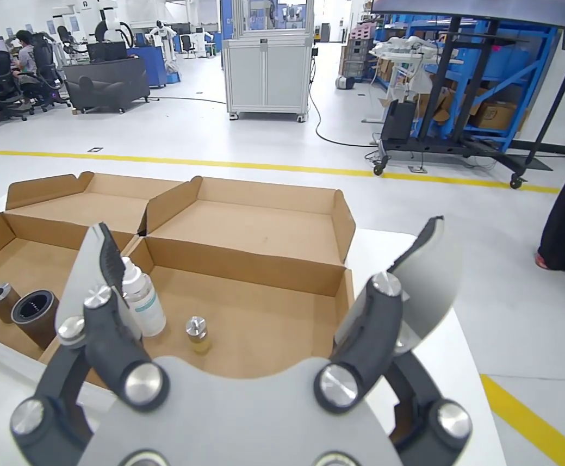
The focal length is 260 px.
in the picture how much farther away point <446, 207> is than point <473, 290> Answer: About 0.48 m.
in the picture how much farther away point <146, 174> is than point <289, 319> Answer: About 1.39 m.
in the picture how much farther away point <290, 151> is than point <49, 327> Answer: About 1.89 m.
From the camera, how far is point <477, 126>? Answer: About 2.22 m.
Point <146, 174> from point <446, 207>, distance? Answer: About 2.02 m.
